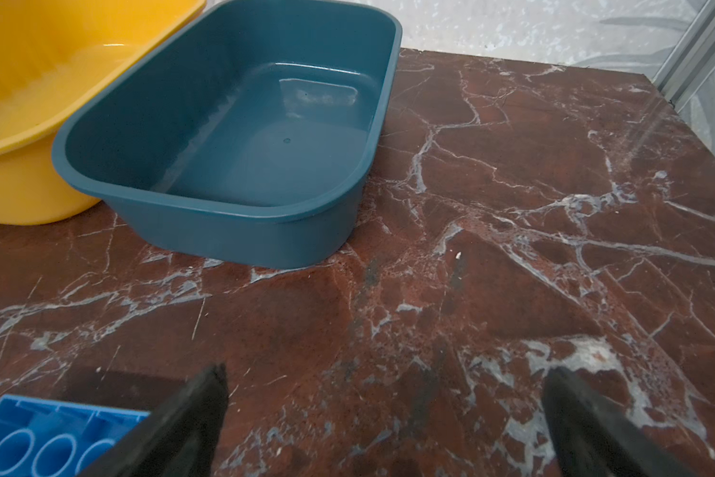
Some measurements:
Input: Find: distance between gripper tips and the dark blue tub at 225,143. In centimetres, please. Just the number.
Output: 22.4
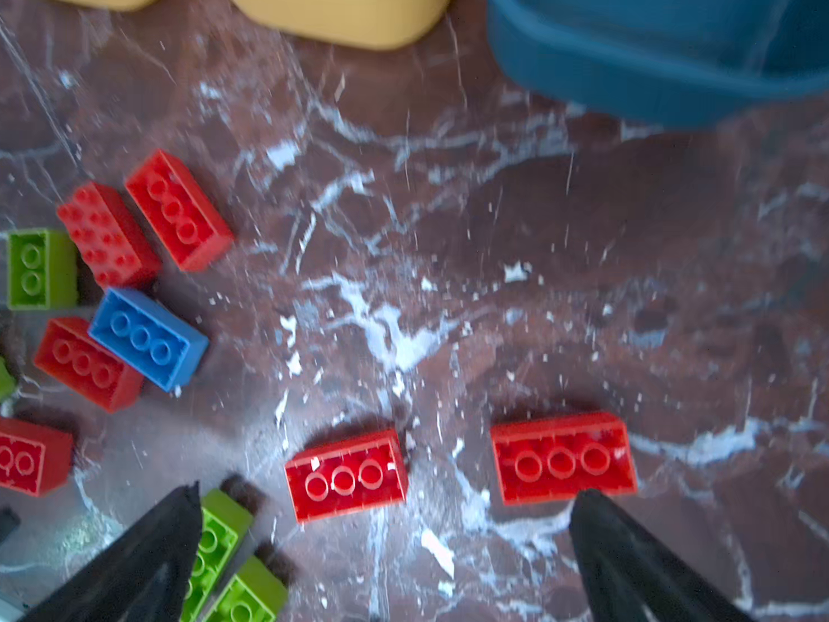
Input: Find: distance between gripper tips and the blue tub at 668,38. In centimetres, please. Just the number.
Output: 25.3
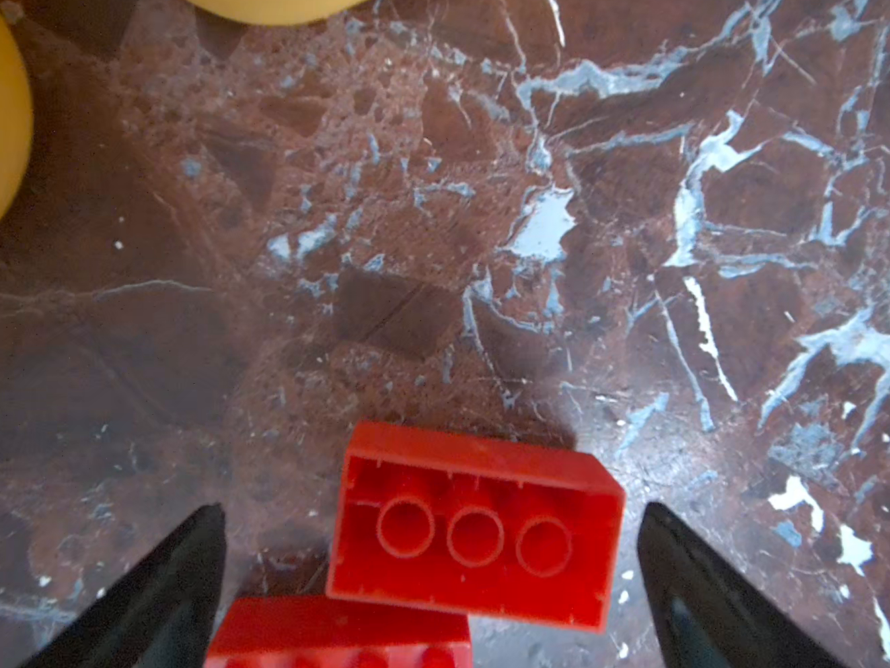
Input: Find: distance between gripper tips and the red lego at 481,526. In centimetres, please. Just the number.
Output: 1.9
